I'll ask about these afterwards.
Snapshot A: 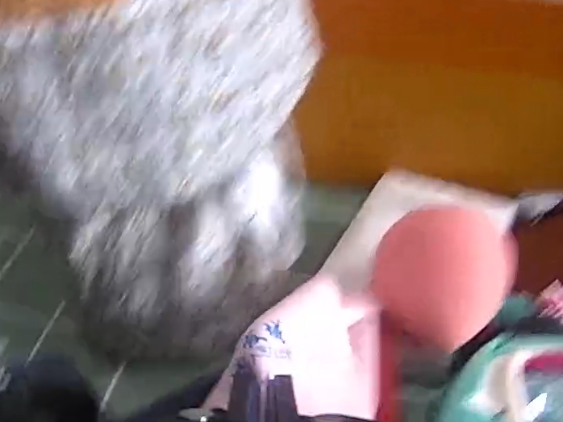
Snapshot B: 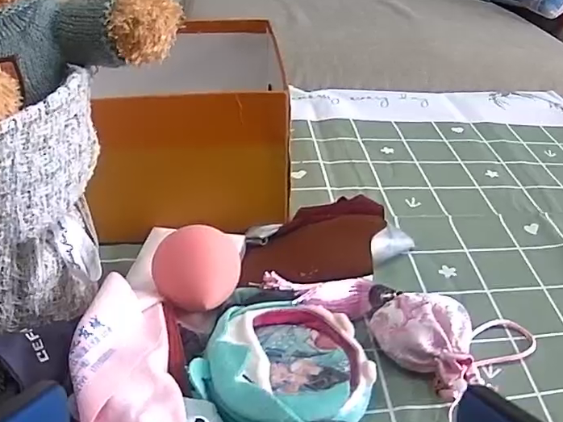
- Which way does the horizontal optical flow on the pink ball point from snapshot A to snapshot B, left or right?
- left
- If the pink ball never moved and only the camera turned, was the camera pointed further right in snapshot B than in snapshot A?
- yes
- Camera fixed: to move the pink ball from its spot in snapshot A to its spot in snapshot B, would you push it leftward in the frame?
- yes
